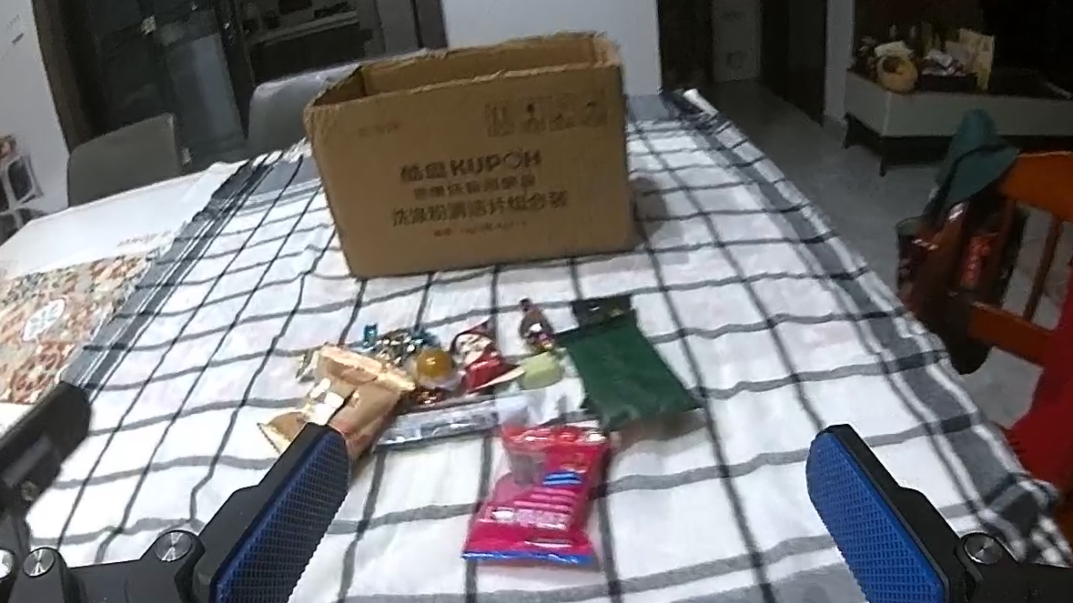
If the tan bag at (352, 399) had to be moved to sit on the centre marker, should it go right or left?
right
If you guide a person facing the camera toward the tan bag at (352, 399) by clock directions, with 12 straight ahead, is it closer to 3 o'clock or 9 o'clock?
3 o'clock
